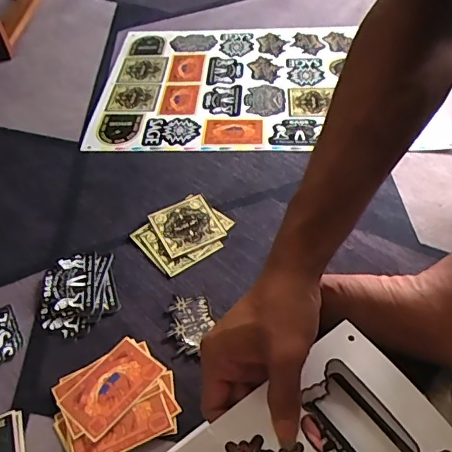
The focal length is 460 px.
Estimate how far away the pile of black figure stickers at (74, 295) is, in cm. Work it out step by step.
Edges: (77, 254), (77, 337)
True size ≈ 8.4 cm
Size in the image = 337 - 254 = 83 px
Depth = focal length * true size / size in the image = 460 * 8.4 / 83 = 46.6 cm
